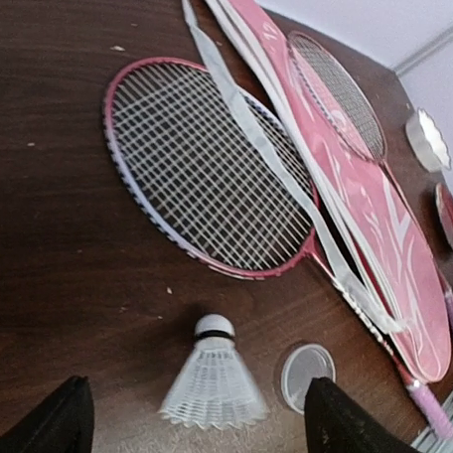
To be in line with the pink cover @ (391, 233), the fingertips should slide 10.6 inches right.
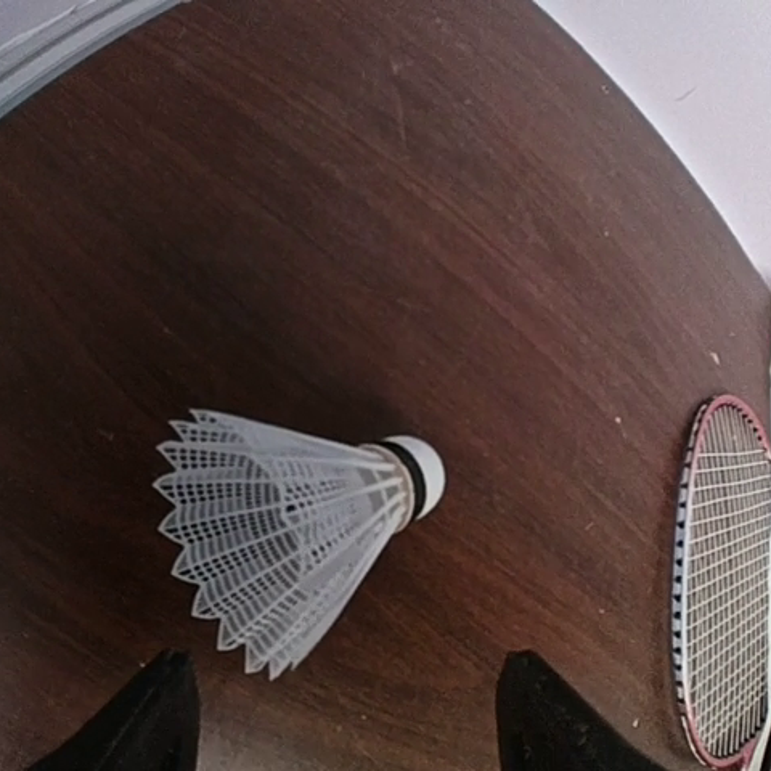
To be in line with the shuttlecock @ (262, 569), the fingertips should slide 0.9 inches left.
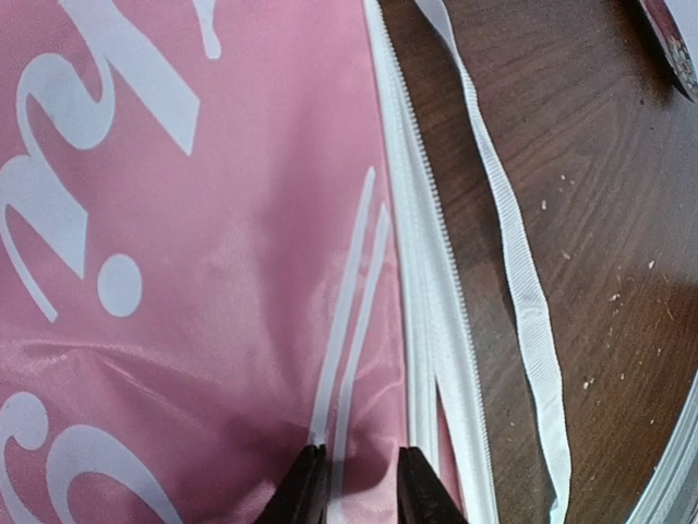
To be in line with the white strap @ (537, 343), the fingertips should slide 2.7 inches right.
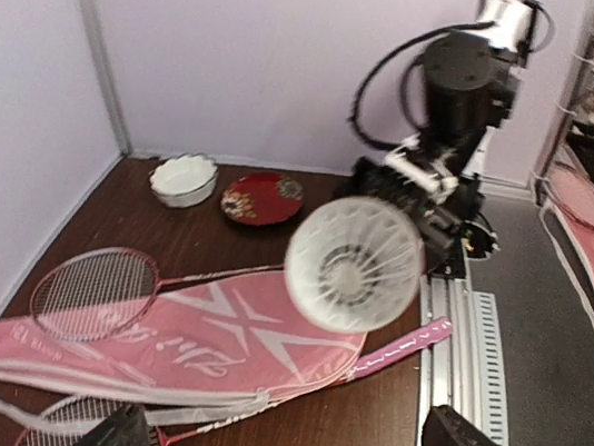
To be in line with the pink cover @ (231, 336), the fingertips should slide 2.9 inches left.
